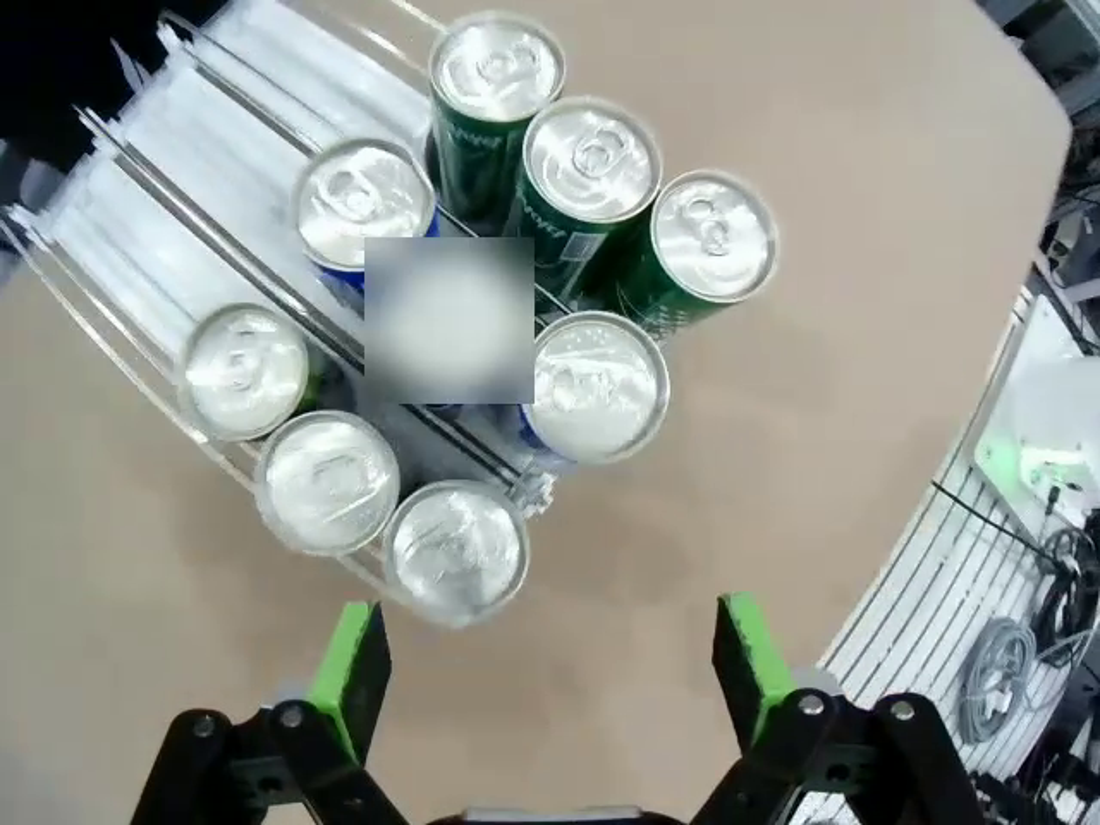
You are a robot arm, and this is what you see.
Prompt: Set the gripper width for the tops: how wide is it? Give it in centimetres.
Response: 4.7

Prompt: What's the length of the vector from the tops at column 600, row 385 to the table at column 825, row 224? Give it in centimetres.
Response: 27.3

